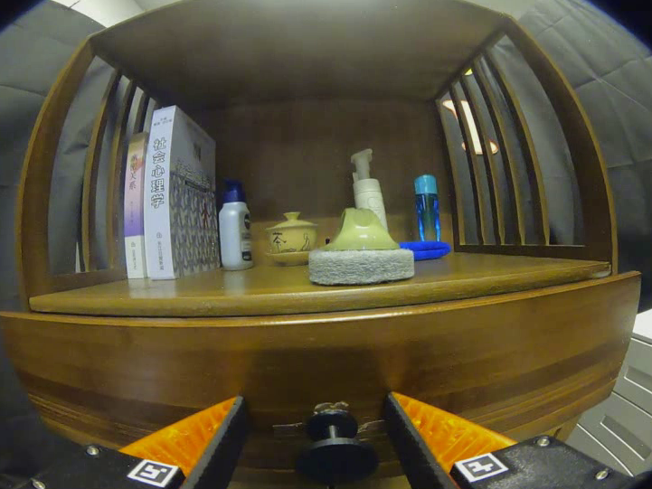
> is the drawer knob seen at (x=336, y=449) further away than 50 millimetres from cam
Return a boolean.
True
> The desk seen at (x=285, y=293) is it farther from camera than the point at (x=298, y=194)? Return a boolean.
False
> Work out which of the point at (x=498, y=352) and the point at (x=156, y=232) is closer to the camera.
point at (x=498, y=352)
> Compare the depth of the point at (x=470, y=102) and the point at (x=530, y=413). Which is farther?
point at (x=470, y=102)
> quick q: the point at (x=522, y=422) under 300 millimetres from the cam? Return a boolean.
True
